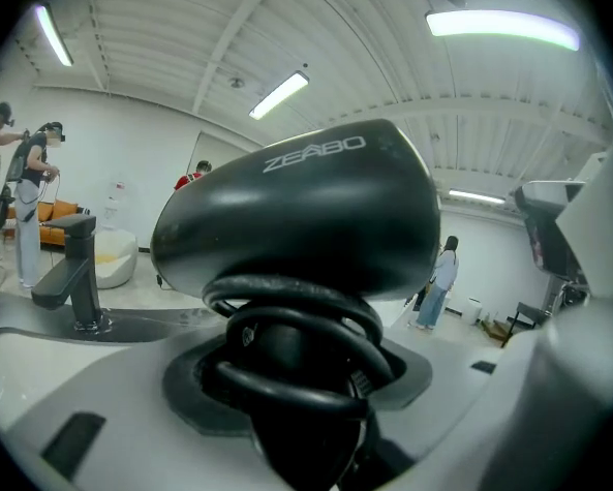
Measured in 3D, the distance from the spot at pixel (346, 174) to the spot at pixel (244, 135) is 3.540 m.
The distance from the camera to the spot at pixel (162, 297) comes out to 1.182 m.
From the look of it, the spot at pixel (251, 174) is 0.078 m from the camera.
